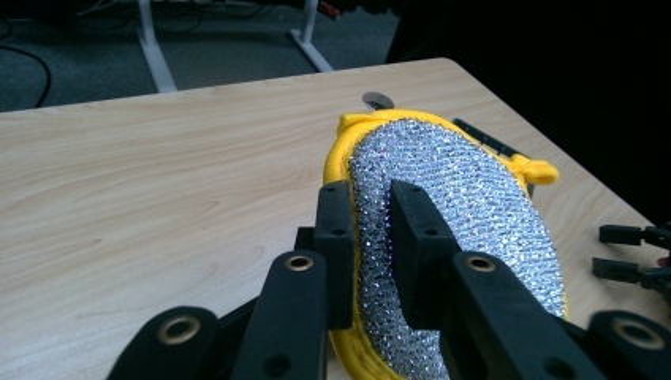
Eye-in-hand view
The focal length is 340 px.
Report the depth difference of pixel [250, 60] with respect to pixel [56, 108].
About 1263 mm further away.
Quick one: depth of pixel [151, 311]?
I'd say 255 mm.
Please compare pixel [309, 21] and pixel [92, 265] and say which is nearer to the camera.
Pixel [92, 265] is closer.
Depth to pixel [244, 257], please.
Around 301 mm.
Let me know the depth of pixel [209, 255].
Depth: 293 mm.
